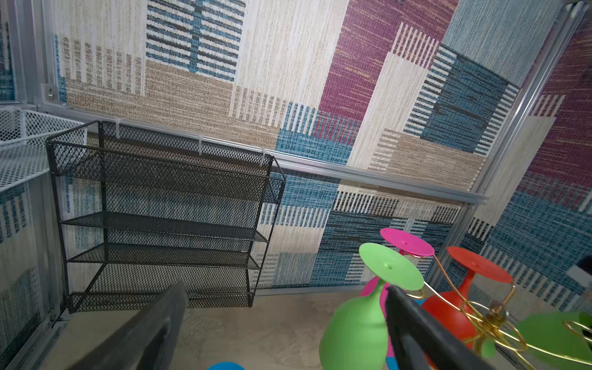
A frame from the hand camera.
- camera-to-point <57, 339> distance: 39.0cm
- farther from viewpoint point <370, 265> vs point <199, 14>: point <199, 14>
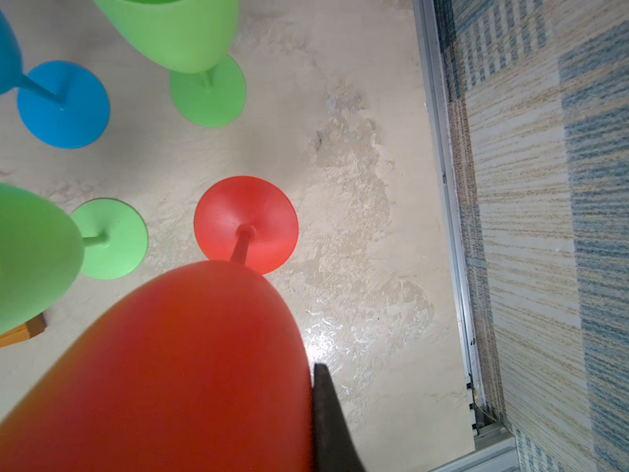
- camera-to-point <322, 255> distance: 31.0cm
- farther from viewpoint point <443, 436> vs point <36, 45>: point <443, 436>
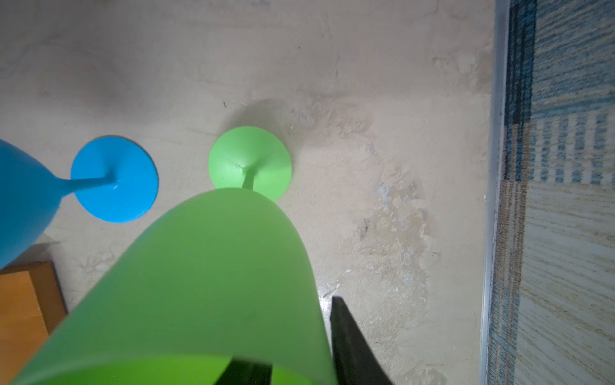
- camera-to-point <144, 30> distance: 19.2cm
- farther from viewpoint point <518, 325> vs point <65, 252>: point <518, 325>
